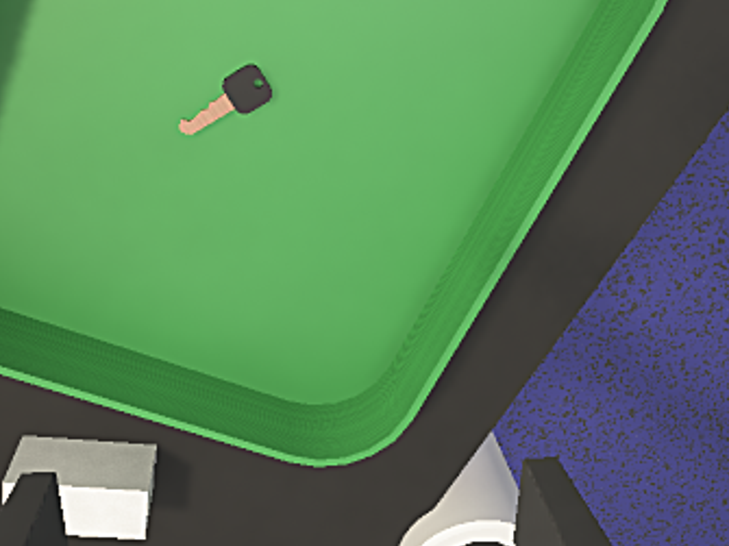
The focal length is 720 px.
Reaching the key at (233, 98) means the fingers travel 2.2 cm left, 0.4 cm up and 24.1 cm forward.
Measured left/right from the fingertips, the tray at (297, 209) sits 0.6 cm right.
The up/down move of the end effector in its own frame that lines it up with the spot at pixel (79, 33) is 3.2 cm up.
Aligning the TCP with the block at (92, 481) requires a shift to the left.
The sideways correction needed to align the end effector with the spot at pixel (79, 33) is 8.8 cm left.
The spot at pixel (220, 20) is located 24.8 cm from the end effector's fingertips.
